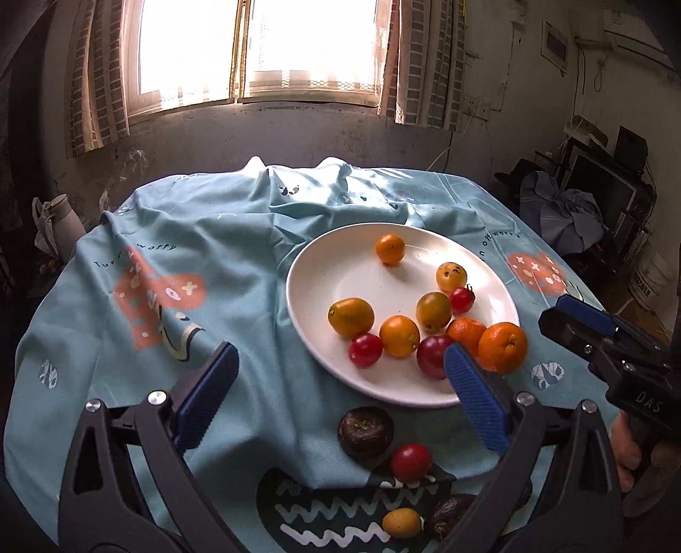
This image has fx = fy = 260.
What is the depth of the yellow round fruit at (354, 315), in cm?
23.6
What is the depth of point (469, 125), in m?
0.972
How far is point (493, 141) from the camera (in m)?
1.035
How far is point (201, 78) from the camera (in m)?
0.665
